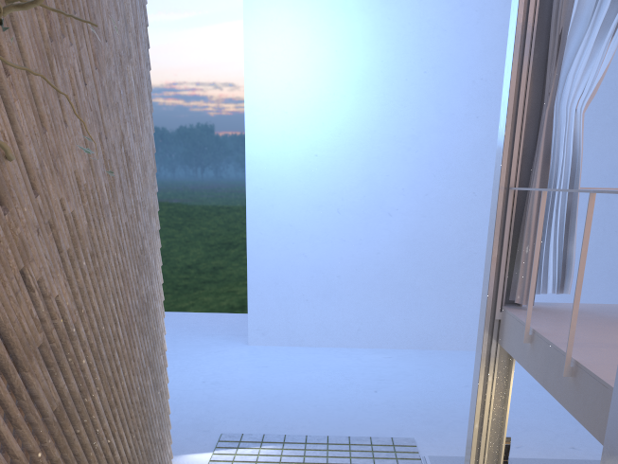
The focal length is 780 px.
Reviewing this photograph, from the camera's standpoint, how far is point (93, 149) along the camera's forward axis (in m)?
3.11

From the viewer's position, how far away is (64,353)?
2.42m

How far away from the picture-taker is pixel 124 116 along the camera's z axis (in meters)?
4.08

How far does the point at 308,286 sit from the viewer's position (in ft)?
32.5

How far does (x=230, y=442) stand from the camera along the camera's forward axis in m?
5.96

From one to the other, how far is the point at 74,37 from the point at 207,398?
4848 millimetres

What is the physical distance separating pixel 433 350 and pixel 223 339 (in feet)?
8.89

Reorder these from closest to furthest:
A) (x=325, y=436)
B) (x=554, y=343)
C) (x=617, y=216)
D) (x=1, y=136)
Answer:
(x=1, y=136), (x=554, y=343), (x=325, y=436), (x=617, y=216)

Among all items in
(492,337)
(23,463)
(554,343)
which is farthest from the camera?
(492,337)

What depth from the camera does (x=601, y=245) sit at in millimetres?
9779

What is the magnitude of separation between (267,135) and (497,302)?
21.3 ft

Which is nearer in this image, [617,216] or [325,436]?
[325,436]

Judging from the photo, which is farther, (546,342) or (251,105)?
(251,105)

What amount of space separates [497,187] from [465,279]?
6.35m

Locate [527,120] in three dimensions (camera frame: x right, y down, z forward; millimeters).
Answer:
(915, -426, 3644)

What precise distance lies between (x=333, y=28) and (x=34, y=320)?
8090mm

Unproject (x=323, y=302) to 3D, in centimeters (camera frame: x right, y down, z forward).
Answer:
(17, 83, 991)

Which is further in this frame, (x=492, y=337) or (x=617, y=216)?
(x=617, y=216)

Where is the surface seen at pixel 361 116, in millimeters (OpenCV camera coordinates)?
(596, -1179, 9794)

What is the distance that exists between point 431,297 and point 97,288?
7.28 meters

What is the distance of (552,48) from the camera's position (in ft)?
11.5

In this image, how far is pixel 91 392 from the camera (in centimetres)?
274

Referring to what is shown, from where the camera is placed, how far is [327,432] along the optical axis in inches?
249
